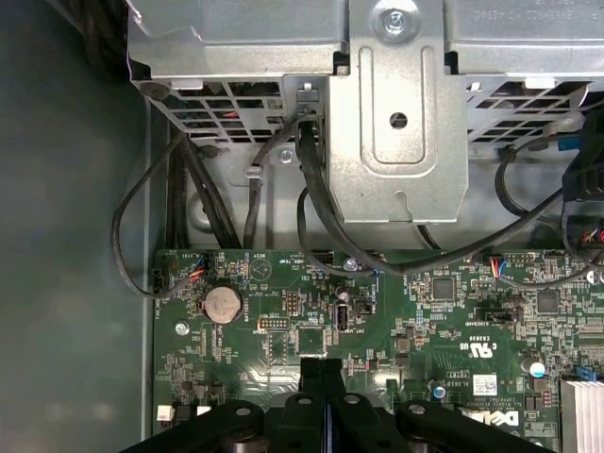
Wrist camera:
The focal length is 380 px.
Query: What's the range from the camera to the green motherboard at <425, 321>?
Result: 20.8 centimeters
Query: what is distance of point <476, 34> to the camera
Result: 13.2 centimeters
Query: If I drew a straight line from the green motherboard at <425, 321> to the silvery perforated drive cage at <396, 123>, how long would it be?
Result: 12.2 centimeters
Query: What's the distance between point <232, 352> and point <551, 349>?
Result: 17.7 centimeters
Query: Looking at this photo, what's the depth of the silvery perforated drive cage at <396, 123>?
Result: 13.1 centimeters
Query: Would you say point <137, 360> sits under 30 centimeters away from the camera?
Result: yes
Query: Find the distance between point <226, 436> and the camera.
Result: 9.7 centimeters
